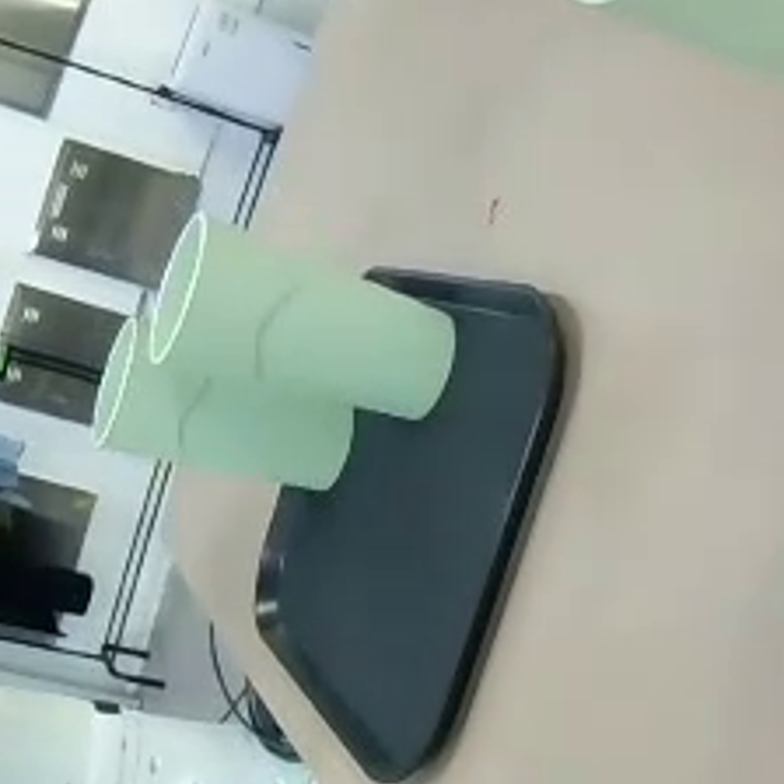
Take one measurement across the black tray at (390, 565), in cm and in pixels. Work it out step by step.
Physical span ≈ 26.5 cm
Edges: (329, 726), (484, 280)
Span in the image = √((484 − 329)² + (726 − 280)²) = 472 px
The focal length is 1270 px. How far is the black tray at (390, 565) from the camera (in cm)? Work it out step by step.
Depth = focal length × physical span ÷ span in the image = 1270 × 26.5 ÷ 472 = 71.3 cm
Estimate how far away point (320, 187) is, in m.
1.08
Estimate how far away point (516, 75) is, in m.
0.74
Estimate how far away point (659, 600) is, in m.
0.49
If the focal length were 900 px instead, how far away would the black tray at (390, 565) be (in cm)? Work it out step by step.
Depth = focal length × physical span ÷ span in the image = 900 × 26.5 ÷ 472 = 50.5 cm
